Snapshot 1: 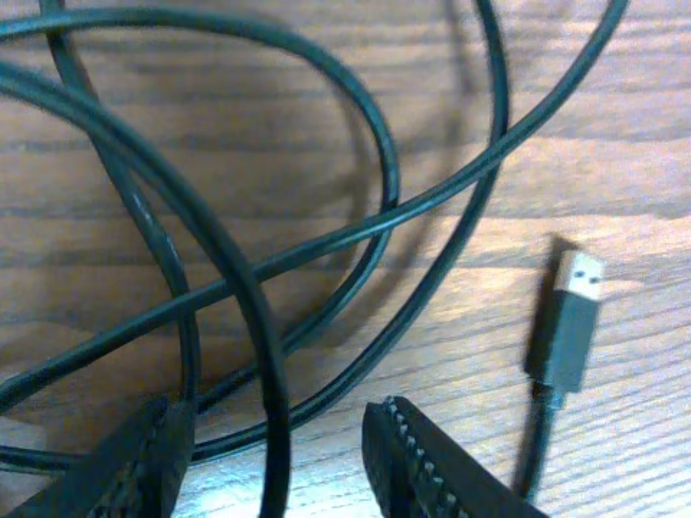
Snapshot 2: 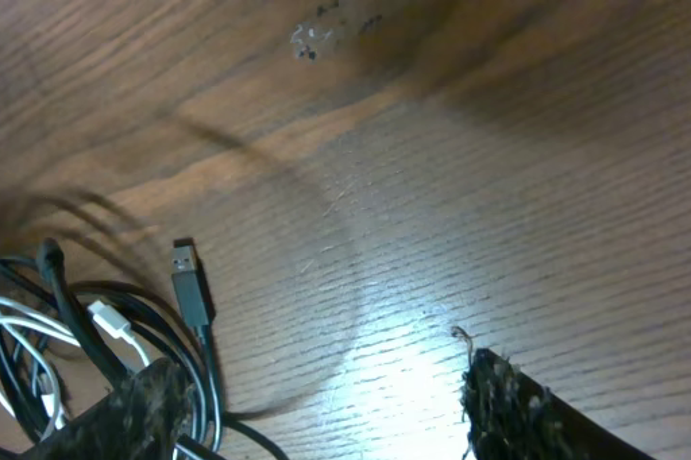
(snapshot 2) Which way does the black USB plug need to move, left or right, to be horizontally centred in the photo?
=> right
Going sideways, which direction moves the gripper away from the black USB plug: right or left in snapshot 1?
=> left
